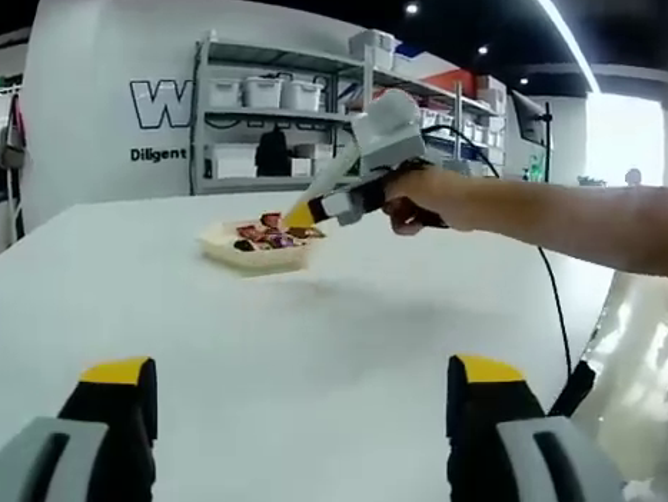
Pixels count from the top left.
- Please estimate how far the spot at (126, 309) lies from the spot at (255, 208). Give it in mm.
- 642 mm
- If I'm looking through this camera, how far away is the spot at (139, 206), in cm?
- 84.1 cm
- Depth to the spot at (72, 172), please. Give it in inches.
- 67.4 in
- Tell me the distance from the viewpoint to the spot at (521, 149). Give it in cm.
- 437.2 cm
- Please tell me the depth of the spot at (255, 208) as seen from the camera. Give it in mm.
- 891 mm
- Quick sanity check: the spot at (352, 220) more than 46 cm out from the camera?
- no
